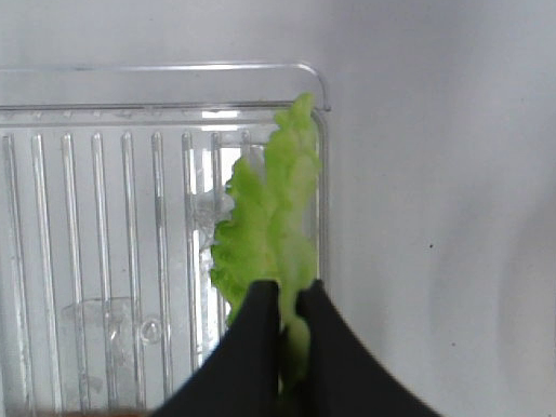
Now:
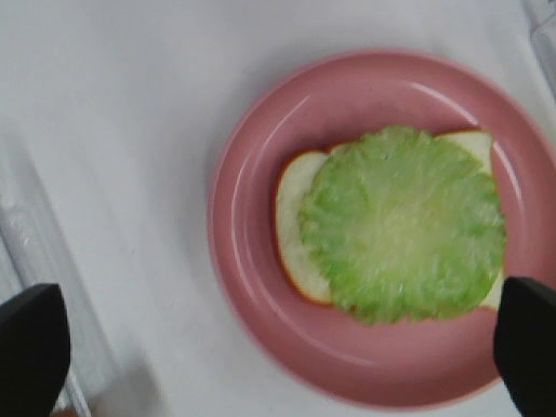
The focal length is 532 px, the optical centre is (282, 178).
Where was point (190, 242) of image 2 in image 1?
[522, 266]
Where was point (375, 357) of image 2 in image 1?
out of view
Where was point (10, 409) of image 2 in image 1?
on the gripper
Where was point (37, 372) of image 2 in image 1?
on the gripper
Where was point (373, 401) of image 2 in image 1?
out of view
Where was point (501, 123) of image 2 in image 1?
out of view
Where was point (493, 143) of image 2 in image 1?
out of view
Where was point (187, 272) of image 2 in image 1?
[499, 307]
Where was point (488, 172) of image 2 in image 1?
out of view
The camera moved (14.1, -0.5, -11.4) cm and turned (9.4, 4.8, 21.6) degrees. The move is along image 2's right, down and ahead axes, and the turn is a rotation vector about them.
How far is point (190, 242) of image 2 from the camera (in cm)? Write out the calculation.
In image 1: (522, 266)
Lens distortion: small
Corrected for the turn = (522, 266) rotated by (-9.4, -4.8, -21.6) degrees = (508, 265)
Parallax in x = 508 − 190 = 318 px
Pixels from centre = 508 − 282 = 226 px
Depth = (focal length × move right − pixels from centre × move ahead) / parallax = (532 × 14.1 − 226 × (-11.4)) / 318 = (7501.2 − (-2576.4)) / 318 = 10077.6 / 318 = 31.7 cm
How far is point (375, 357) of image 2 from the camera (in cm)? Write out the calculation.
In image 1: out of view, so can't triangulate
Depth by eye ≈ 31.7 cm
